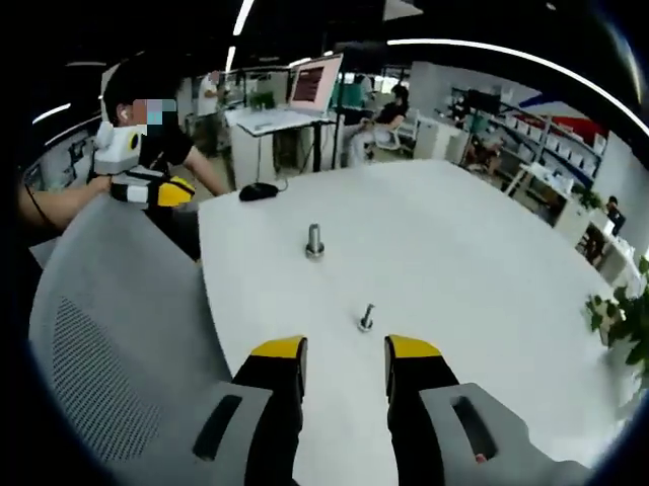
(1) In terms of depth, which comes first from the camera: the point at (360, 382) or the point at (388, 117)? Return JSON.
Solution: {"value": "point at (360, 382)"}
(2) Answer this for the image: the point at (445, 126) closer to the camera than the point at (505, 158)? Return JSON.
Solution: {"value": true}
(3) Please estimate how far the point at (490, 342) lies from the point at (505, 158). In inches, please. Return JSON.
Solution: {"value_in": 205.4}
